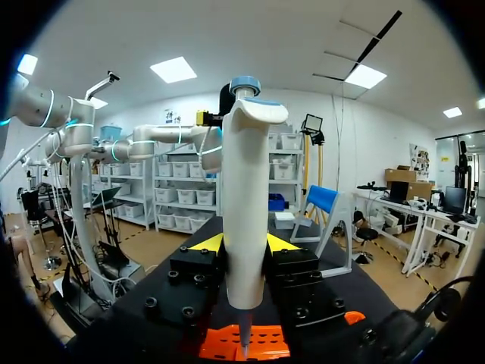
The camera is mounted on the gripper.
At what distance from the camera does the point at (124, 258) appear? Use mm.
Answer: ~877 millimetres.
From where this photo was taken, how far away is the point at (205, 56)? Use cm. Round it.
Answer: ~168 centimetres.
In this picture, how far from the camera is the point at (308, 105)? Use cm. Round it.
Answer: ~259 centimetres.
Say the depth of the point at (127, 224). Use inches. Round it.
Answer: ~97 inches.
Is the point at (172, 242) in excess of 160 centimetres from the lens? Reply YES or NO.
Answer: YES.
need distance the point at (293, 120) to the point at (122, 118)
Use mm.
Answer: ~4024 millimetres.
